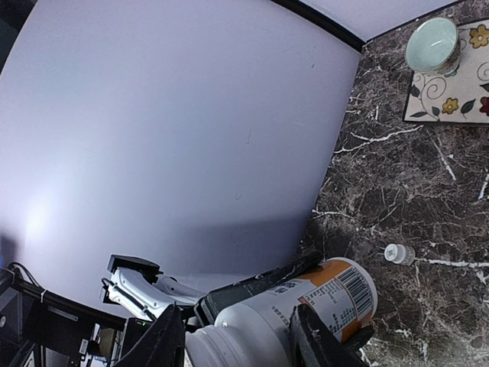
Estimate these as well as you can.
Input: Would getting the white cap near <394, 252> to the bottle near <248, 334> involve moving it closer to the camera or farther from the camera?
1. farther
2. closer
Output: 2
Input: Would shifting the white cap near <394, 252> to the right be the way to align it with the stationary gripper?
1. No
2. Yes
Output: 1
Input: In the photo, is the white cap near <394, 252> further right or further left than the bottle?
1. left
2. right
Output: 2
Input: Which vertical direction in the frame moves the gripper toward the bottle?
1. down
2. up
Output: 1
